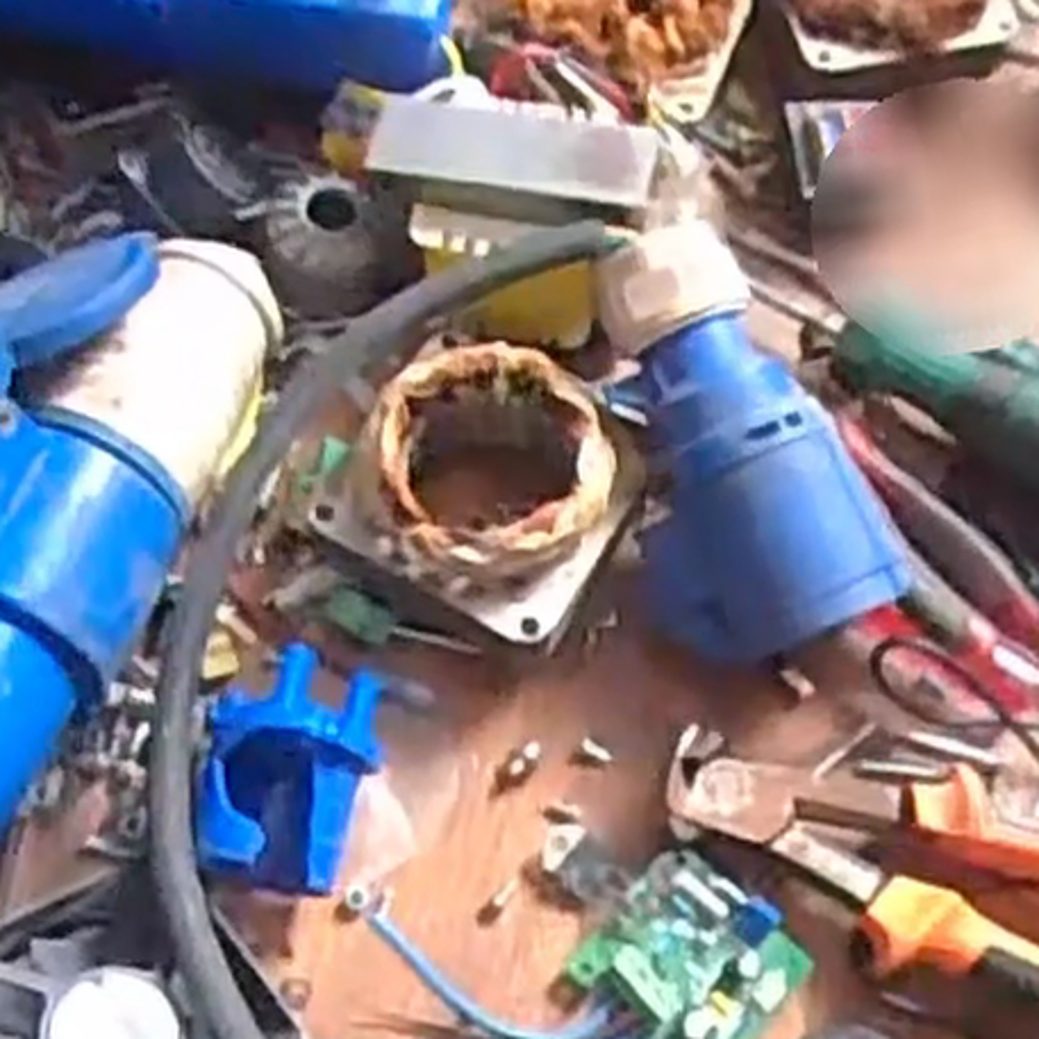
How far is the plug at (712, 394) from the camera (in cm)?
48.6
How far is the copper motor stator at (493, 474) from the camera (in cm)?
48.9
